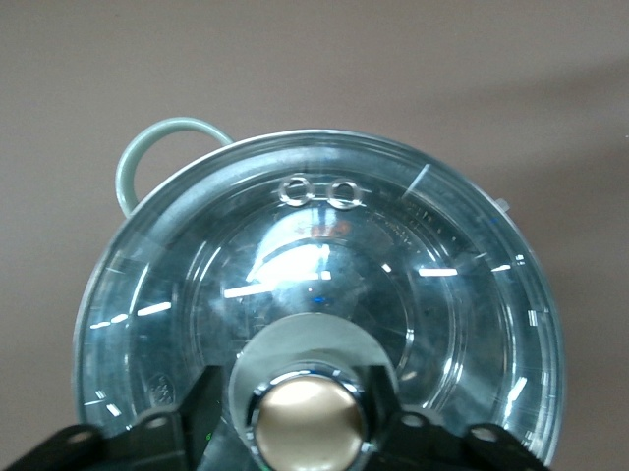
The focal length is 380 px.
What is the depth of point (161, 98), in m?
0.323
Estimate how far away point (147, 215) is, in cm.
17.5
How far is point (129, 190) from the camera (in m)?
0.206
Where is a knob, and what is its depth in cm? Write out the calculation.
Position in the image: (310, 423)
Edges: (256, 422), (365, 422)
Span in pixels = 365 - 256 = 109 px
Actual span: about 3.7 cm
Distance from the camera = focal length * actual span / span in pixels = 380 * 3.7 / 109 = 12.9 cm
